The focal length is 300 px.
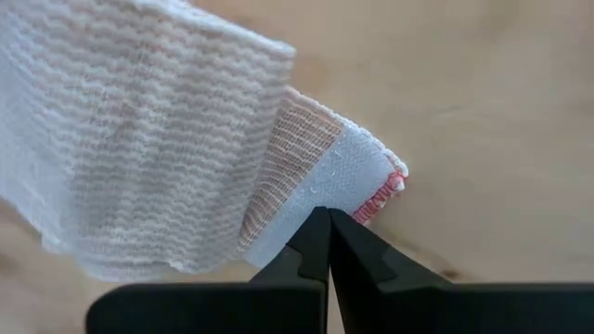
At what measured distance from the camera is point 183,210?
114 mm

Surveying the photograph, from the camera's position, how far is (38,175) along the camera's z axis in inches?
4.32

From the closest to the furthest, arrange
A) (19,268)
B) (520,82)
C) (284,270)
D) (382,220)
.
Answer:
(284,270) → (520,82) → (382,220) → (19,268)

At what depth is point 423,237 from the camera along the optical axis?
0.103 metres

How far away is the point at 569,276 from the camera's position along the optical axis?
9.3 centimetres

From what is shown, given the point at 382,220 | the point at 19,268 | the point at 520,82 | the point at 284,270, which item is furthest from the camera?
the point at 19,268

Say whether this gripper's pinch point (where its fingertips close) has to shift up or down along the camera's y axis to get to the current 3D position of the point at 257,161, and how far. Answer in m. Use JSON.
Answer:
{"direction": "up", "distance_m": 0.021}

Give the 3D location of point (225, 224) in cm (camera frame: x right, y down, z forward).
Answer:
(-2.9, 2.2, 11.7)

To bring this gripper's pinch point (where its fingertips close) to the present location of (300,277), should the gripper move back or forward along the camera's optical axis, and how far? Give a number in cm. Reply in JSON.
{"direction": "back", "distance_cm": 4.9}

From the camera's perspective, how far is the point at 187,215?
0.114 m

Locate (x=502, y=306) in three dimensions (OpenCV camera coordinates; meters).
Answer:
(0.024, 0.017, 0.036)

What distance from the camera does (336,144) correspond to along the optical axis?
0.316 feet

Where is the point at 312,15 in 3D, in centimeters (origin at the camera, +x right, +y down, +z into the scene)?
(0.3, -4.8, 9.4)

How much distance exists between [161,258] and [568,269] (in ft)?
0.468

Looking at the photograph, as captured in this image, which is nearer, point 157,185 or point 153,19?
point 153,19

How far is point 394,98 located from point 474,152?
0.096 ft

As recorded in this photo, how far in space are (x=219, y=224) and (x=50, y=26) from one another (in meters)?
0.082

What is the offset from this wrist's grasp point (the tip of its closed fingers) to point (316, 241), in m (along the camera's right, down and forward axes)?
(-0.007, 0.000, -0.032)

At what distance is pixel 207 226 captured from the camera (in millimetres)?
116

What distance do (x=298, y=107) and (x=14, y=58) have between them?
3.59 inches

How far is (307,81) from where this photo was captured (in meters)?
0.099

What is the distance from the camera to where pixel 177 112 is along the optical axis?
9.8cm

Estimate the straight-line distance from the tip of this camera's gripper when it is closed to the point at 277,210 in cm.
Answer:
2.0

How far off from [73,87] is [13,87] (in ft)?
0.076

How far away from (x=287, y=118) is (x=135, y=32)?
0.052m

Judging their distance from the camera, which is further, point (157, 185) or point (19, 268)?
point (19, 268)

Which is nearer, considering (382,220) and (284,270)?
(284,270)
